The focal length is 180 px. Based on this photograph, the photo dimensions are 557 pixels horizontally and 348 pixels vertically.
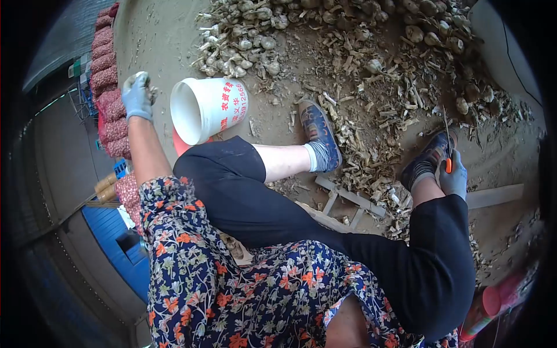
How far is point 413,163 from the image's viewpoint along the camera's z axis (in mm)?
382

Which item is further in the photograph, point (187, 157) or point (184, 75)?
point (184, 75)

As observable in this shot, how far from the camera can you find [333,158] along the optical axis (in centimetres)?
52.0

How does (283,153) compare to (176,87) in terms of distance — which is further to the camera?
(176,87)

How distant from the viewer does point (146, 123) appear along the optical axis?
262 mm

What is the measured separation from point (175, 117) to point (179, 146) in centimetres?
37.4

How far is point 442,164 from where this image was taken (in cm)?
27.8

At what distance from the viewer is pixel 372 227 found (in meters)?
0.613

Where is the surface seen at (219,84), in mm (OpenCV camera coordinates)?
(-212, -340, 544)

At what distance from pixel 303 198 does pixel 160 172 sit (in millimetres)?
567

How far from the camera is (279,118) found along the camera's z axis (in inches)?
24.47

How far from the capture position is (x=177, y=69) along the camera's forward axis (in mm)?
810

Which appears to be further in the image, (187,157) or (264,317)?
(187,157)

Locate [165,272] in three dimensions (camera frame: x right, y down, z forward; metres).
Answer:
(-0.134, 0.109, 0.157)

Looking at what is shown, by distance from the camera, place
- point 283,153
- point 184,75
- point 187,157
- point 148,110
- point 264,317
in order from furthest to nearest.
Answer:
point 184,75 > point 283,153 > point 187,157 > point 148,110 > point 264,317

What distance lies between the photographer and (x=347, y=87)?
0.438m

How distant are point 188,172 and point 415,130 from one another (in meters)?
0.592

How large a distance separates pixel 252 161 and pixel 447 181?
0.444 meters

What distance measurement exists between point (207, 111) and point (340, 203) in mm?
569

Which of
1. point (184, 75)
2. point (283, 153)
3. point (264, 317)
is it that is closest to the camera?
point (264, 317)

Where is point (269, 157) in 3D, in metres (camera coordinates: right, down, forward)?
(-0.023, -0.055, 0.422)

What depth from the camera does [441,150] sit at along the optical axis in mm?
319

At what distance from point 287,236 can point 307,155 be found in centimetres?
22.3
